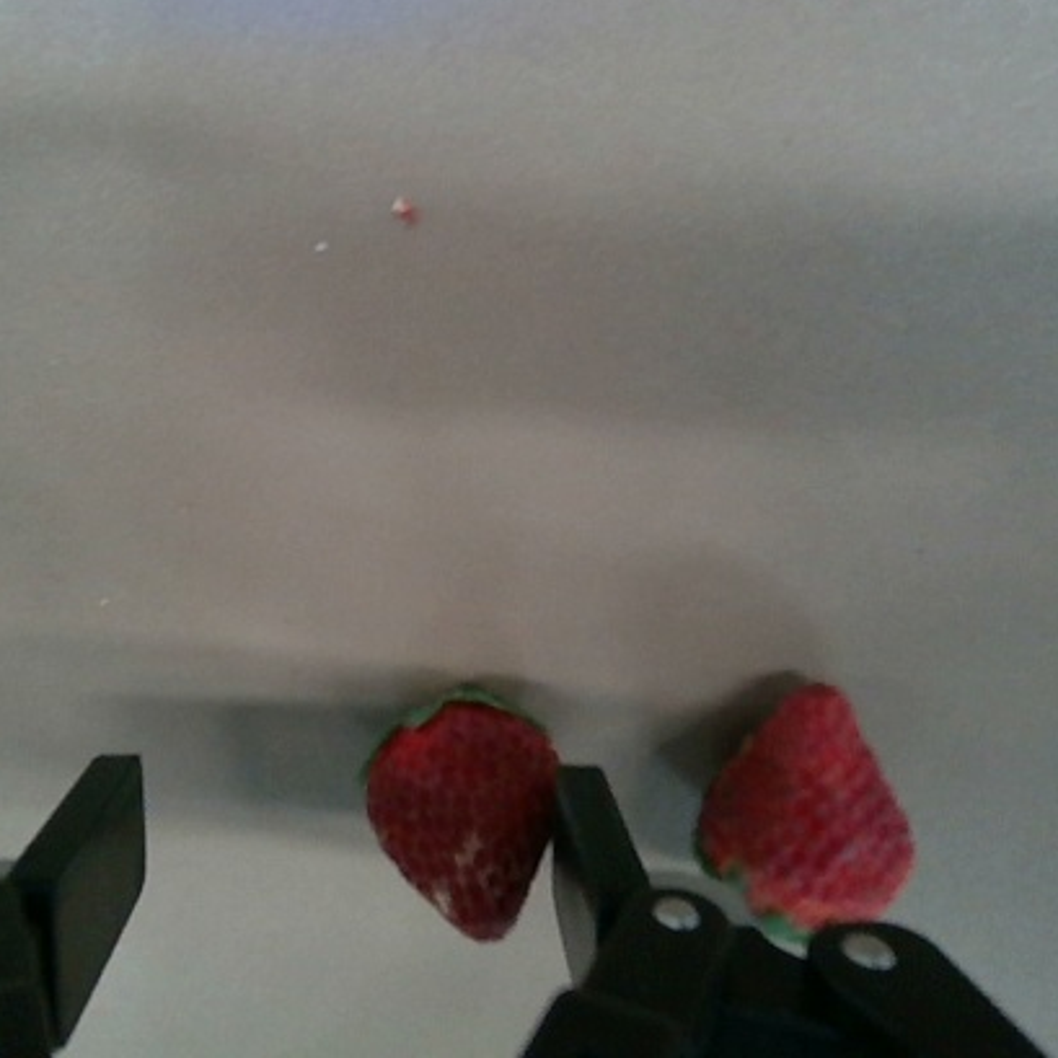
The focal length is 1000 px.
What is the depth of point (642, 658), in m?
0.163
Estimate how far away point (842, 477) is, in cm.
15.1
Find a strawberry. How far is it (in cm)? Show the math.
Pixel: (464, 808)
Edges: (417, 891), (507, 710)
Size in the image = sqrt((507 - 417)^2 + (891 - 710)^2) = 202 px
Physical size ≈ 3.1 cm
Depth = focal length * physical size / size in the image = 1000 * 3.1 / 202 = 15.3 cm
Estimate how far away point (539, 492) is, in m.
0.153
